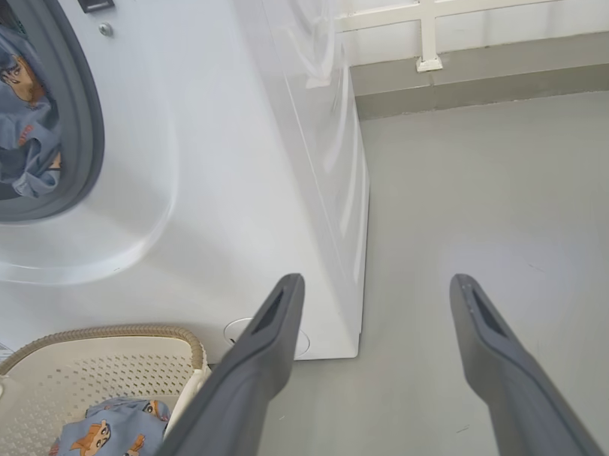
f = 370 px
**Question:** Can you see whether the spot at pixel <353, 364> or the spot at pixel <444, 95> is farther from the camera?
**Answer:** The spot at pixel <444, 95>

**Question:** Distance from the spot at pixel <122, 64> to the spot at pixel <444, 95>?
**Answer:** 880 mm

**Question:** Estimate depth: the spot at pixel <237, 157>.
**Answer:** 287 mm

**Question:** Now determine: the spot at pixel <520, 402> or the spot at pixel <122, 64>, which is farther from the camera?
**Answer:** The spot at pixel <122, 64>

